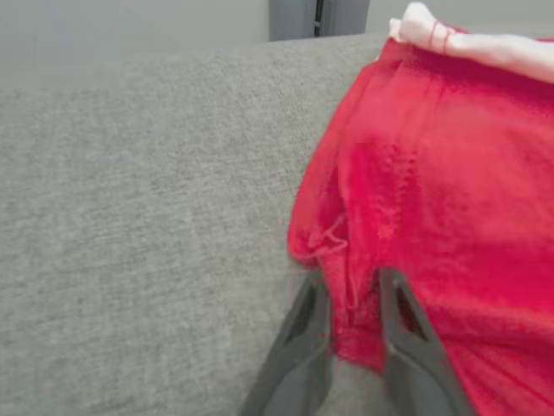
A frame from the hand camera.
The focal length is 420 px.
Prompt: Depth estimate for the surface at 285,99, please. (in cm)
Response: The camera is 13.7 cm from the surface at 285,99.

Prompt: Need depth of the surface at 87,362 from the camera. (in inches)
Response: Around 3.3 in.

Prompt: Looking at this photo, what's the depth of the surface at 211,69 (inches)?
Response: About 5.7 in.

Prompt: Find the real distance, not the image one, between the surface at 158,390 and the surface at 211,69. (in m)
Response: Roughly 0.102 m.

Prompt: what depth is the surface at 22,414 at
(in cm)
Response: 7.8 cm or so.

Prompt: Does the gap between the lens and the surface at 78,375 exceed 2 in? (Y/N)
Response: Y

